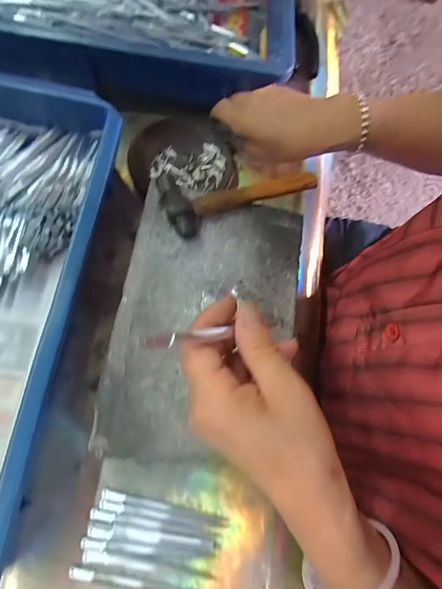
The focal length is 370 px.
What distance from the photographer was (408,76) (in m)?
1.343

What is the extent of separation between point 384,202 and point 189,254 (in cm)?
101.8

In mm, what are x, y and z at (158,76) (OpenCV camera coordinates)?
(-67, -233, 414)

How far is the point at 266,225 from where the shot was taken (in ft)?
1.157

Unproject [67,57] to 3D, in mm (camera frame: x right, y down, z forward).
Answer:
(-163, -251, 414)

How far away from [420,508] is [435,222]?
207 millimetres

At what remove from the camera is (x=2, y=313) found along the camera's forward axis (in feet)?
1.134

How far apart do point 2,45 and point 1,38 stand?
0.49 inches

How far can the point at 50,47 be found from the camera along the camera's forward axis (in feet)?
1.321

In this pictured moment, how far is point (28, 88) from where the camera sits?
36.0 cm

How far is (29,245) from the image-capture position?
35.0cm

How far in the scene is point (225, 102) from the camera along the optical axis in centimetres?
40.6

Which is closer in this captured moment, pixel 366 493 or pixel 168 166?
pixel 366 493

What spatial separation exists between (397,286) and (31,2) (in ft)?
1.736

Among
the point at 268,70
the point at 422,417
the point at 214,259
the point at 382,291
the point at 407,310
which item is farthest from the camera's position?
the point at 268,70

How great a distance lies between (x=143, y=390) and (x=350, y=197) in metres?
1.032

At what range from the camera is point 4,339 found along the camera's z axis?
1.107ft

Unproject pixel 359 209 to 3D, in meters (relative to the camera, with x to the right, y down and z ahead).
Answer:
(0.424, -0.258, 1.123)

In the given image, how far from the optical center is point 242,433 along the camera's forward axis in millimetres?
180

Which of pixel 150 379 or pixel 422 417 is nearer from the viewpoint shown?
pixel 422 417

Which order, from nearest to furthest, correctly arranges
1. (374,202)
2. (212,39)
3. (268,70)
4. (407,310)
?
(407,310) → (268,70) → (212,39) → (374,202)

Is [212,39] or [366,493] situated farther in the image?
[212,39]
